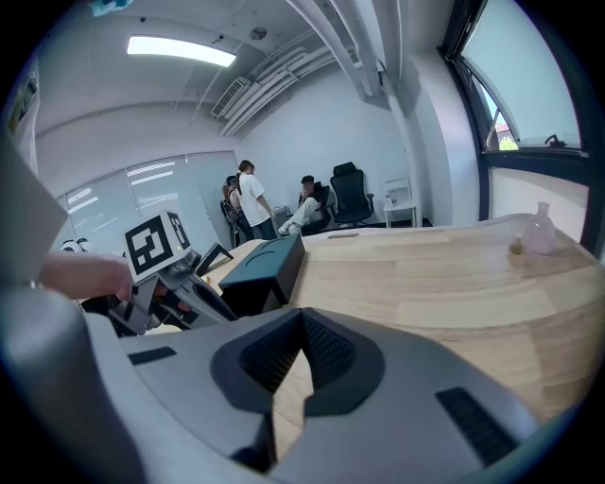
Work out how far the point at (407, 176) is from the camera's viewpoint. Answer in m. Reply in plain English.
The camera is 1.73 metres from the point at (407, 176).
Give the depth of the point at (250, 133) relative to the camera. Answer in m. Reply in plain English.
I'd estimate 2.68 metres.
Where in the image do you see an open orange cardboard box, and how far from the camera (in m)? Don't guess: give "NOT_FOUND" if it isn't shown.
NOT_FOUND
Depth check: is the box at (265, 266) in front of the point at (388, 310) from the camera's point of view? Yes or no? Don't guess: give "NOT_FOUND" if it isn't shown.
No.
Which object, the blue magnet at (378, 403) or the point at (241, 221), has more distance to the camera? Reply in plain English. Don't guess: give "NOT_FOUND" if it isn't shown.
NOT_FOUND
